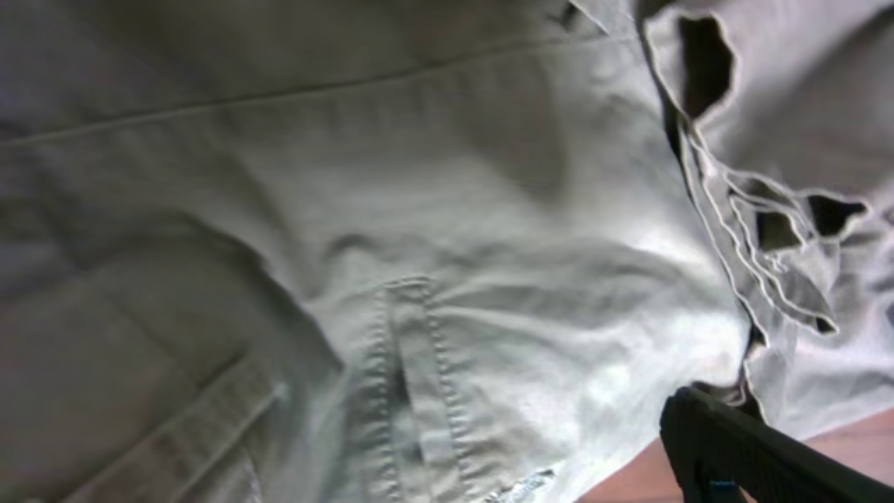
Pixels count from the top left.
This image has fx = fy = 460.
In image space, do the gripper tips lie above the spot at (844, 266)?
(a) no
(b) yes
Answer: a
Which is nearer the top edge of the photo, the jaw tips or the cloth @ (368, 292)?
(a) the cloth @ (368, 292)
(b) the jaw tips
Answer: a
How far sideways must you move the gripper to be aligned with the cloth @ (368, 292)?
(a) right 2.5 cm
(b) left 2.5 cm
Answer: b
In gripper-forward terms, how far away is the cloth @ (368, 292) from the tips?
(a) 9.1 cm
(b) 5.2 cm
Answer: b
